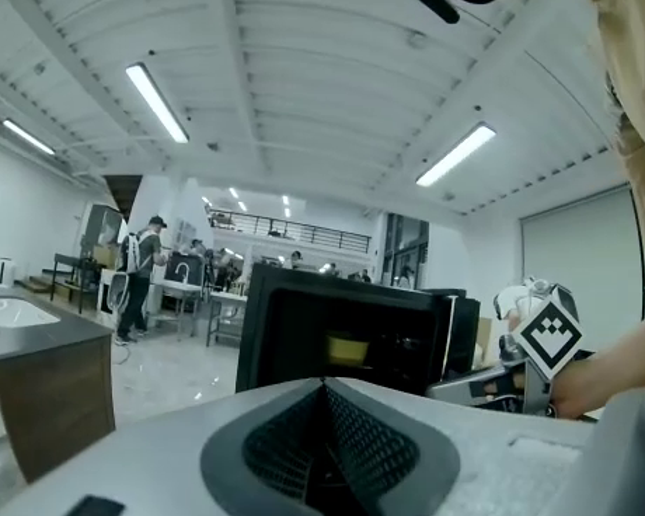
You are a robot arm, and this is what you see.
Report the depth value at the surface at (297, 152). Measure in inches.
116.5 in
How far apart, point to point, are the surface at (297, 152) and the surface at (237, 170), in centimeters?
122.4 cm
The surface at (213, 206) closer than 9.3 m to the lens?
Yes
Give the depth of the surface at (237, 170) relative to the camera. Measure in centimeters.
344.8 cm
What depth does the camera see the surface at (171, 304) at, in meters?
3.203 m
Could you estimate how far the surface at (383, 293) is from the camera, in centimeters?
36.8 cm
